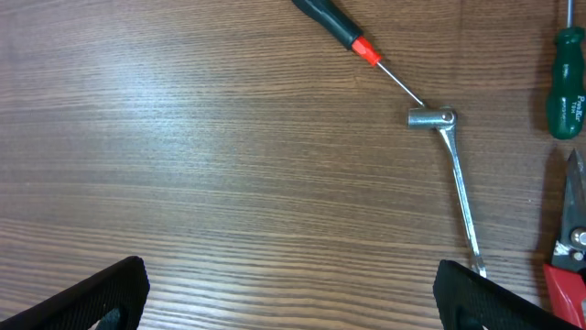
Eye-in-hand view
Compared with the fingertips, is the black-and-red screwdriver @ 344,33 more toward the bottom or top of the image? top
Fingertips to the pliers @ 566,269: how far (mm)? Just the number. 224
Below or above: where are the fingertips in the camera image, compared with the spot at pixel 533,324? above
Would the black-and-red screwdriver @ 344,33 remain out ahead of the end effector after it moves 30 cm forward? no
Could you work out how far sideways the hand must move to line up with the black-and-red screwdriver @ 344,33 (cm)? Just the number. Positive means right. 4.0
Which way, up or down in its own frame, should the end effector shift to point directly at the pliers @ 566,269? down
